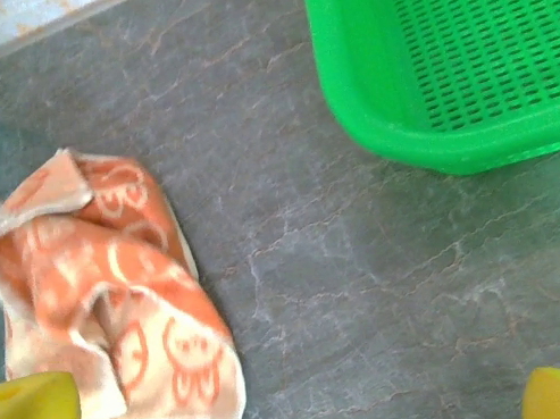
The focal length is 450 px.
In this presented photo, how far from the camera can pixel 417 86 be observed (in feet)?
1.00

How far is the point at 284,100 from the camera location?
1.164 feet

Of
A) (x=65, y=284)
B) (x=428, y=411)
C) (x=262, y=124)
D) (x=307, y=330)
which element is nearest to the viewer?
(x=428, y=411)

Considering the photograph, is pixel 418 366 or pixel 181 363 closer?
pixel 418 366

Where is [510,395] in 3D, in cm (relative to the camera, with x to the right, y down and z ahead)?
(12.2, 9.8, 22.5)

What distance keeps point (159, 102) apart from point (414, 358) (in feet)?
1.01

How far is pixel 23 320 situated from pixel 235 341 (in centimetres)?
16.8

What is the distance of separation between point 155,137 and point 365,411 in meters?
0.28

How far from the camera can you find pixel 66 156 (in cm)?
38.0

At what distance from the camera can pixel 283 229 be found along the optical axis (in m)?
0.32

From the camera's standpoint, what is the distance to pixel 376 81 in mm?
259

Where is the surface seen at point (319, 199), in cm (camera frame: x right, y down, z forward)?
(2.8, -0.7, 31.2)

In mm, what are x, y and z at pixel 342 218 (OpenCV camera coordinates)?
(42, 6, 300)

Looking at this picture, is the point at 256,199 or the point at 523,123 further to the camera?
the point at 256,199

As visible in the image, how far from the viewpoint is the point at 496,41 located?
0.29 m

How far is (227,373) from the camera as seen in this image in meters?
0.28

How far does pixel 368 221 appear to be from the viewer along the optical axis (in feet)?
0.96

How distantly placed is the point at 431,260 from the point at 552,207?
75 millimetres

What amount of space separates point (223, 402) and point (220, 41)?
0.30 metres

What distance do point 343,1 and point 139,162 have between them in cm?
22.6

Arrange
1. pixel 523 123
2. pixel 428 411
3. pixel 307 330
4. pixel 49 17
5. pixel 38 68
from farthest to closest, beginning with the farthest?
pixel 49 17
pixel 38 68
pixel 307 330
pixel 428 411
pixel 523 123

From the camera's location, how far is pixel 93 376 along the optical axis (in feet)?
1.00

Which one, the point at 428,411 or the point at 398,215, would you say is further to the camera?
the point at 398,215
